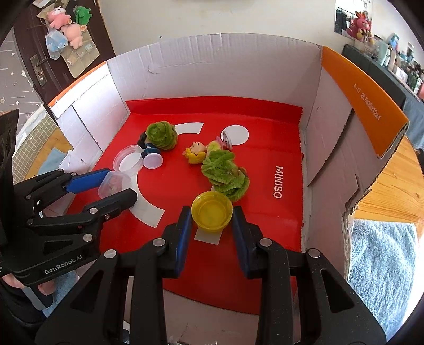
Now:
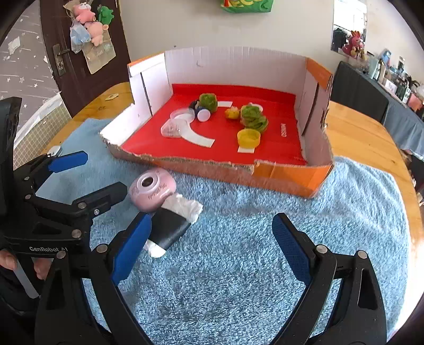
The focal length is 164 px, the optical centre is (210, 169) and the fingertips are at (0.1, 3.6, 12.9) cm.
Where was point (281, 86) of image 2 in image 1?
[279, 94]
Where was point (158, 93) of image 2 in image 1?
[106, 120]
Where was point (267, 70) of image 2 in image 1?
[255, 70]
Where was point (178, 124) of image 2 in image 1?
[120, 179]
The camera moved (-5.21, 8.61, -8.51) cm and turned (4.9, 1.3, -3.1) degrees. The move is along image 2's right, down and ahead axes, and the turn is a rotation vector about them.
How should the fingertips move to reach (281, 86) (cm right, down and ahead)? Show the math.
Same point in image 1: (279, 94)
Lens distortion: too large to triangulate
Estimated depth ≈ 24.9 cm
Right of the camera ≈ 12.9 cm
Down from the camera ≈ -15.1 cm
Offset = (right, down, depth) − fingertips = (12.9, -15.1, 24.9) − (0.1, 3.6, 12.9) = (12.8, -18.7, 12.0) cm
Between the fingers? no
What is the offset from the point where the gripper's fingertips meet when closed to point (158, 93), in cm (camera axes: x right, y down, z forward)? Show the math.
Same point in image 1: (106, 120)
Lens distortion: too large to triangulate
Estimated depth ≈ 28.9 cm
Right of the camera ≈ -10.3 cm
Down from the camera ≈ -15.1 cm
Offset = (right, down, depth) − fingertips = (-10.3, -15.1, 28.9) − (0.1, 3.6, 12.9) = (-10.4, -18.7, 16.0) cm
Between the fingers? no
